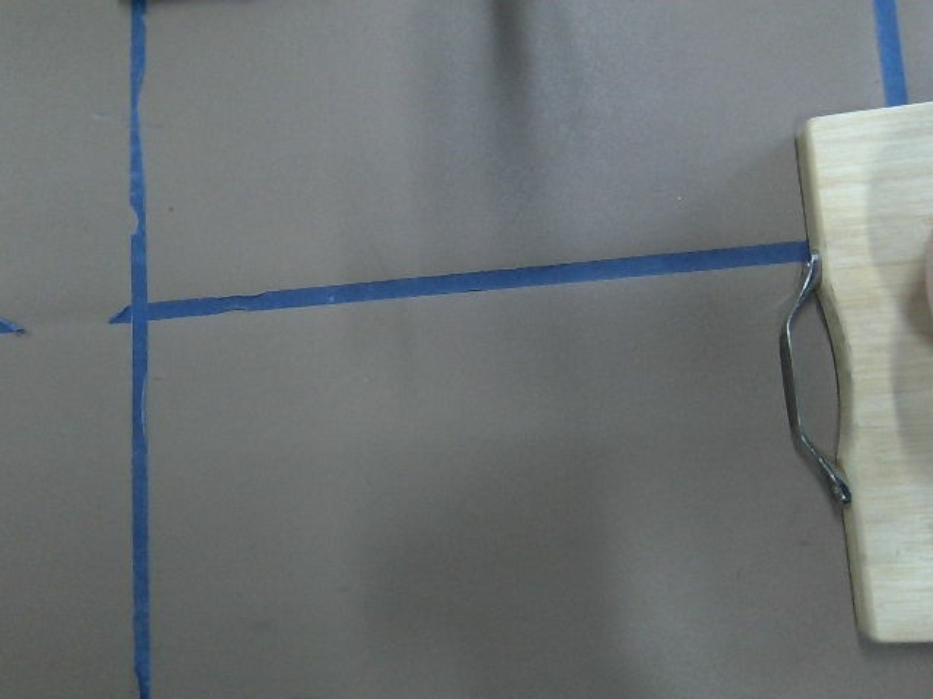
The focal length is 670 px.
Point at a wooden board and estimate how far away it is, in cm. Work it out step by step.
Pixel: (866, 160)
Edge pixels: (865, 111), (865, 634)
Size in pixels = 634 - 111 = 523 px
Physical size ~ 23.8 cm
Depth = focal length * physical size / size in pixels = 670 * 23.8 / 523 = 30.5 cm
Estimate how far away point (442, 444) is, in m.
0.348
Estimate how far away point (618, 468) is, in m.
0.333
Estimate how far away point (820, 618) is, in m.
0.313
